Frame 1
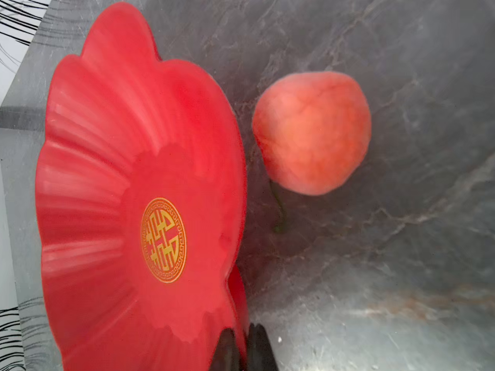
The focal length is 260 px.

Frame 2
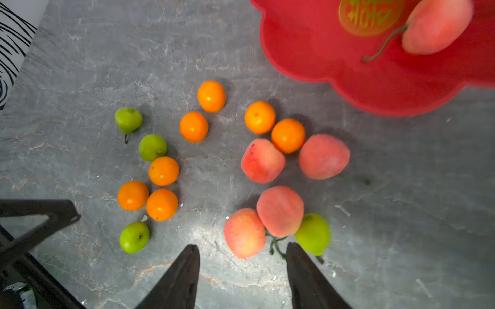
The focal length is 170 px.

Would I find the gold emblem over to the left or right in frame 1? Left
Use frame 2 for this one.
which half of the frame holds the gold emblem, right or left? Right
